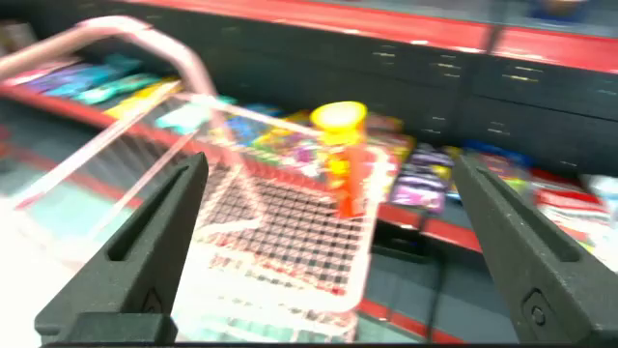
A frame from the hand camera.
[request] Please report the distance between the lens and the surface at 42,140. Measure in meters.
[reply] The depth is 1.754 m.
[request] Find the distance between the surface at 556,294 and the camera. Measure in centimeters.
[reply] Close to 7.1 cm.
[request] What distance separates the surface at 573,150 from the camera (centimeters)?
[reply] Close to 77.7 cm.
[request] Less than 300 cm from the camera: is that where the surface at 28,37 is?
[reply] yes
